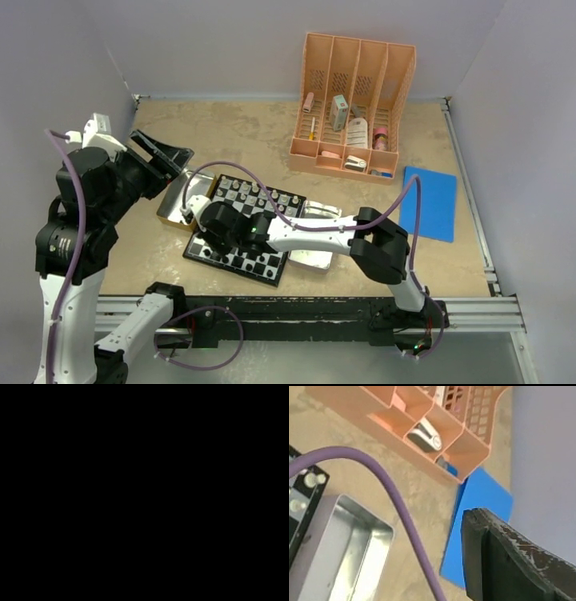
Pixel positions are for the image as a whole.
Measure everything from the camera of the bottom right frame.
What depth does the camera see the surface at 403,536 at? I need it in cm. 73.0 cm from the camera.
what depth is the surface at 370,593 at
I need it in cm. 62.0 cm.
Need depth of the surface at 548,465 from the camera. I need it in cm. 101.7 cm.
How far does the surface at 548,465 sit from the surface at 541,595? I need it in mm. Just about 964 mm.
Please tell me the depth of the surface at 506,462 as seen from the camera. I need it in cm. The camera is 101.4 cm from the surface at 506,462.
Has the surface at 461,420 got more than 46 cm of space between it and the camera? yep
